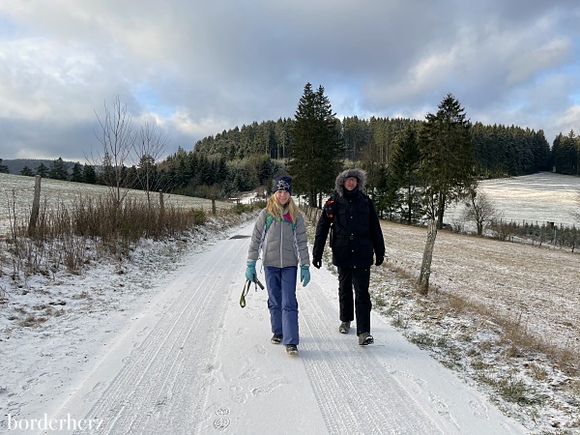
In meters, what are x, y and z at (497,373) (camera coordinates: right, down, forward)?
(2.32, 1.75, 3.71)

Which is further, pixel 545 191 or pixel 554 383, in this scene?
pixel 545 191

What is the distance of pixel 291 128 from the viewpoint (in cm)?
3812

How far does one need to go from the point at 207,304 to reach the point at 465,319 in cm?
442

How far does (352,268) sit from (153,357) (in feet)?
8.72

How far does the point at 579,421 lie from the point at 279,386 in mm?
2609

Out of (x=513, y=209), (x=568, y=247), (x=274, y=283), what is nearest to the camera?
(x=274, y=283)

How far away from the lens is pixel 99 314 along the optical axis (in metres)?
5.31

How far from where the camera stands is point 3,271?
18.8ft

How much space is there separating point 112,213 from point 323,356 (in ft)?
27.3

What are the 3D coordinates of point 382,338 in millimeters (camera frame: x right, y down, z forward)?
(1288, 1693, 4629)

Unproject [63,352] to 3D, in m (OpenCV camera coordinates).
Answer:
(-2.71, 1.61, 3.96)

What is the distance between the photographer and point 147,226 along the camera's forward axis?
11.3m

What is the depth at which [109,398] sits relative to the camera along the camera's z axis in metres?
3.04

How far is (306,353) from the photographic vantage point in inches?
160

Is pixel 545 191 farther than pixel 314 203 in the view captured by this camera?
Yes

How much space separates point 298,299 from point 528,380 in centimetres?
374

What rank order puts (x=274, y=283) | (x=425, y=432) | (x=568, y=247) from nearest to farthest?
(x=425, y=432) < (x=274, y=283) < (x=568, y=247)

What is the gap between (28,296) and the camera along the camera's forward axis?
543 centimetres

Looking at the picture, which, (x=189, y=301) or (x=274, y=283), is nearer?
(x=274, y=283)

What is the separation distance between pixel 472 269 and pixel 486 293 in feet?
14.5

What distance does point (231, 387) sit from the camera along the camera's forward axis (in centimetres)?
325

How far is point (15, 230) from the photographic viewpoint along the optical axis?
7266mm
